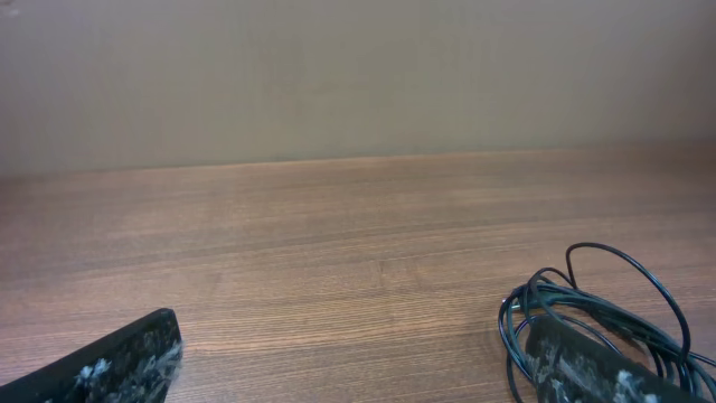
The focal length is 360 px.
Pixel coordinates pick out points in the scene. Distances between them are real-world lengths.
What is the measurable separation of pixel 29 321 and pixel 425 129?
56.2cm

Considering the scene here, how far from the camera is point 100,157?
58.2 cm

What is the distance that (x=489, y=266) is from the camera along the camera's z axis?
0.380m

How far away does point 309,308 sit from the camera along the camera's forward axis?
0.331 meters

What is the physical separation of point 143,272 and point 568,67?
0.689 metres

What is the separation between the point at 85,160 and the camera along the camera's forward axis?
58.2cm

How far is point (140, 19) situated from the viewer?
19.47 inches

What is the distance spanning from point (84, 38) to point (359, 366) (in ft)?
1.849

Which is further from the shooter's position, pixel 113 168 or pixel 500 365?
pixel 113 168

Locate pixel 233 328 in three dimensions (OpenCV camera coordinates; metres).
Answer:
(-0.108, 0.108, 0.311)

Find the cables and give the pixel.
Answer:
(604, 309)

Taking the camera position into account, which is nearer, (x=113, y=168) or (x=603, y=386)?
(x=603, y=386)

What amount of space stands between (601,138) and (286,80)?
58.8 centimetres

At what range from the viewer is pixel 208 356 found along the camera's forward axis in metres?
0.287

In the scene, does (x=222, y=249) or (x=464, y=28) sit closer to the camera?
(x=222, y=249)

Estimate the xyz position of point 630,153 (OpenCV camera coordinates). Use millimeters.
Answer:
(483, -86, 640)

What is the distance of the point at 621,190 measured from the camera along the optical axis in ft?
1.722

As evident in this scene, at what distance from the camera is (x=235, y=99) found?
0.565m
